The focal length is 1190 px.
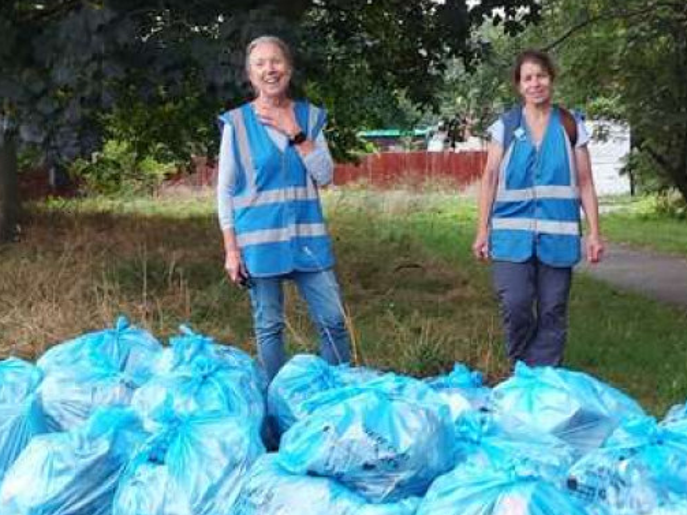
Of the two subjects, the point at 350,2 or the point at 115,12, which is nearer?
the point at 115,12

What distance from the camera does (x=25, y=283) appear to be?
8518 millimetres

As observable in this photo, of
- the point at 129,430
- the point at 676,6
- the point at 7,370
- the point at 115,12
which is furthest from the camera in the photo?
the point at 676,6

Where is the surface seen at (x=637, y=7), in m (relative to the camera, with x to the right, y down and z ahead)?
(4.45, -3.80, 18.64)

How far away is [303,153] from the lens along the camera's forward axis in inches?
196

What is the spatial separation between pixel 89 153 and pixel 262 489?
3.71 metres

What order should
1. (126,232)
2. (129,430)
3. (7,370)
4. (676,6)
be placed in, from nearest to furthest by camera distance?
(129,430) < (7,370) < (126,232) < (676,6)

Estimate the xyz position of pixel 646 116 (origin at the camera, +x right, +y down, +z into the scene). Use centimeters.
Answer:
(544, -252, 2200)

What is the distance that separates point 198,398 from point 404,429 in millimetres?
912

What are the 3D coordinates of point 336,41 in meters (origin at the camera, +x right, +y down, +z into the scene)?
(-0.08, -2.34, 13.08)

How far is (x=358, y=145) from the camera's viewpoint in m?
16.3

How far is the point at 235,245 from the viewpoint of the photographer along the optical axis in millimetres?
5030

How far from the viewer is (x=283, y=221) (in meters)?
4.99

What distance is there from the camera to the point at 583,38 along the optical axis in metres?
21.2

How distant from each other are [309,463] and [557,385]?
107cm

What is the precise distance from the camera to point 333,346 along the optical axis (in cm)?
519

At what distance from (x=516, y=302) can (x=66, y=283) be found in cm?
427

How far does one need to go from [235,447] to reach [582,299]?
6208 millimetres

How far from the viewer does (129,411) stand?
417 centimetres

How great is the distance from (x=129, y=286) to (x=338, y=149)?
7.28m

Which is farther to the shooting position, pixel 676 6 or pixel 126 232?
pixel 676 6

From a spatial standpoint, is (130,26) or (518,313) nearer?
(518,313)

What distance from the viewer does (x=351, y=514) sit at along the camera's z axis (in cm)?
354
